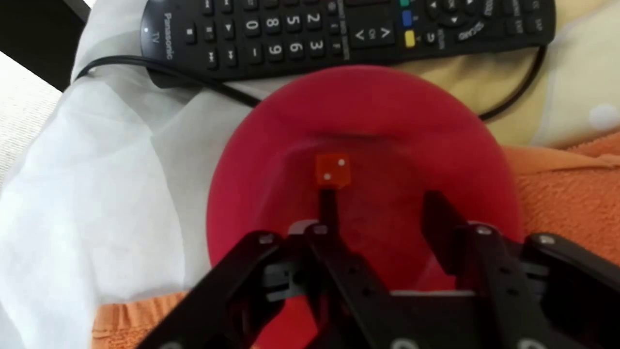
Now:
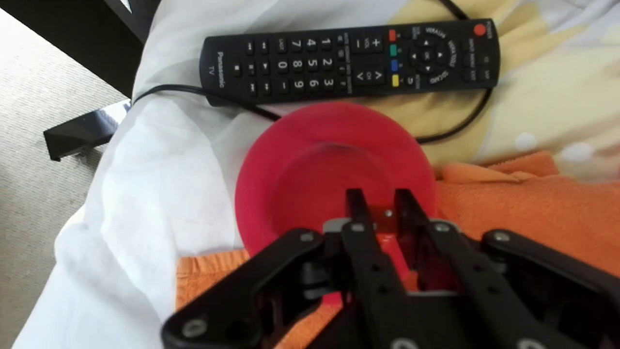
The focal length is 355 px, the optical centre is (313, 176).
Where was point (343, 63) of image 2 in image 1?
[336, 19]
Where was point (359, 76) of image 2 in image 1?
[359, 35]
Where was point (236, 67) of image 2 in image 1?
[189, 30]
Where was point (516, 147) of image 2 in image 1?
[592, 125]
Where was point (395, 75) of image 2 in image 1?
[409, 32]
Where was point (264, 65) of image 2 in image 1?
[227, 26]
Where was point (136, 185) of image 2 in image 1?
[45, 199]
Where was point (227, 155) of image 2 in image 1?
[176, 152]
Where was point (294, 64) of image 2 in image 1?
[268, 23]
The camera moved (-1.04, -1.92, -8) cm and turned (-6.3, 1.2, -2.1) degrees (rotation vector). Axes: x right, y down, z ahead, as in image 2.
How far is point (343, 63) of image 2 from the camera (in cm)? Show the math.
In image 1: (336, 19)
Lens distortion: small
Corrected for the turn = (336, 19) rotated by (6.3, -1.2, 2.1) degrees = (336, -29)
Shift in y = -29 - 63 = -92 px
Pixels from centre = -29 - 176 = -205 px
Depth = (focal length × move down - pixels from centre × move ahead) / shift = (355 × (-1.92) - (-205) × (-8)) / (-92) = (-681.6 - 1640) / (-92) = -2321.6 / (-92) = 25.2 cm
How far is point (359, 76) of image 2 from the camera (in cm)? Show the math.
In image 1: (359, 35)
Lens distortion: small
Corrected for the turn = (359, 35) rotated by (6.3, -1.2, 2.1) degrees = (360, -10)
Shift in y = -10 - 76 = -86 px
Pixels from centre = -10 - 176 = -186 px
Depth = (focal length × move down - pixels from centre × move ahead) / shift = (355 × (-1.92) - (-186) × (-8)) / (-86) = (-681.6 - 1488) / (-86) = -2169.6 / (-86) = 25.2 cm
